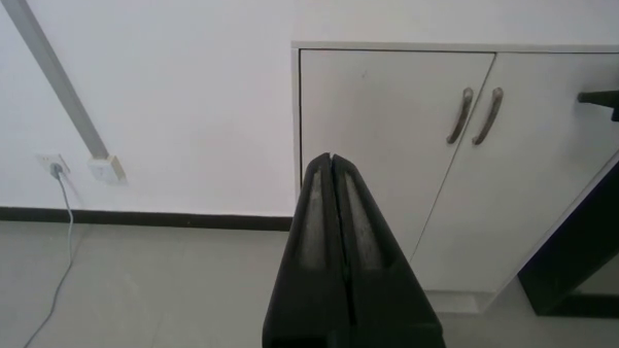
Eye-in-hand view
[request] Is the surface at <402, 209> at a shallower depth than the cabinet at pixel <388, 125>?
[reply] No.
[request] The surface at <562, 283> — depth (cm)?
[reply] 84.2 cm.
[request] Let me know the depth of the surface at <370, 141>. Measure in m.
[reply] 0.529 m.
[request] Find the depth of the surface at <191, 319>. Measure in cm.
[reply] 93.9 cm.
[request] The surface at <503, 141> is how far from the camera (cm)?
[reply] 52.7 cm.
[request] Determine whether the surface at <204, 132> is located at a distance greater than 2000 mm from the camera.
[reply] No.
